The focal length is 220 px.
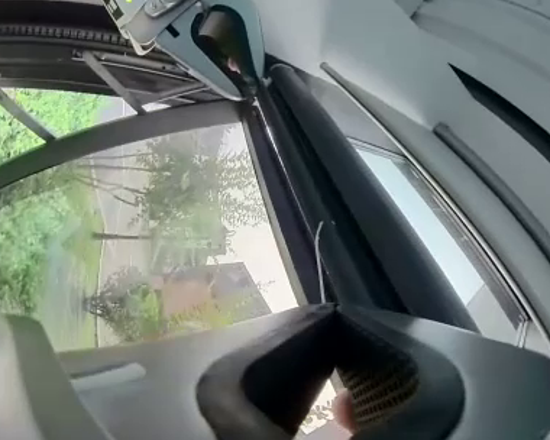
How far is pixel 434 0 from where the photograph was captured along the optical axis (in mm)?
810

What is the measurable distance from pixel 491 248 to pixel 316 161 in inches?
8.47

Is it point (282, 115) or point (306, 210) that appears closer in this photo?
point (306, 210)

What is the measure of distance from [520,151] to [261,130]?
2.668 feet

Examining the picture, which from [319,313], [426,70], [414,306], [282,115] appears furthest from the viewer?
[426,70]

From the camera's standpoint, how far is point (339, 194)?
0.687ft

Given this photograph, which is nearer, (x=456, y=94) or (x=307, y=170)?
(x=307, y=170)

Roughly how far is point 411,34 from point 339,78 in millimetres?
254

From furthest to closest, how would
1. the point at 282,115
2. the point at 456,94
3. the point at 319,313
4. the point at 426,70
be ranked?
the point at 456,94 → the point at 426,70 → the point at 282,115 → the point at 319,313

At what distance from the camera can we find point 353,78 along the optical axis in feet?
1.465

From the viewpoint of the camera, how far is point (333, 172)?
0.221 meters

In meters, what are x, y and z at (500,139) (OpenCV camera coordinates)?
(0.753, -0.267, 0.473)

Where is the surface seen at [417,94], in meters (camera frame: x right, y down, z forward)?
(0.414, -0.380, 0.507)

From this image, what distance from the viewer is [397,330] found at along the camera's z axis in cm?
7.4

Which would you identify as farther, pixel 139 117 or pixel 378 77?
pixel 378 77

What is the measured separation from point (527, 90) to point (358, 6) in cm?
77.9

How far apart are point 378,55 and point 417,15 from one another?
54.85 inches

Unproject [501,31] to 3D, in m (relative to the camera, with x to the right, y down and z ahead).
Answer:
(1.116, -0.995, 0.507)

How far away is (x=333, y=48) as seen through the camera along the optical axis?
378 mm

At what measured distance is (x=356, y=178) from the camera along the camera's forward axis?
8.14 inches

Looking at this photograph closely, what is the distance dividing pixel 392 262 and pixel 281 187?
16.0 centimetres

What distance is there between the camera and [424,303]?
13.7cm

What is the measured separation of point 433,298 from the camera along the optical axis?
13.6 centimetres
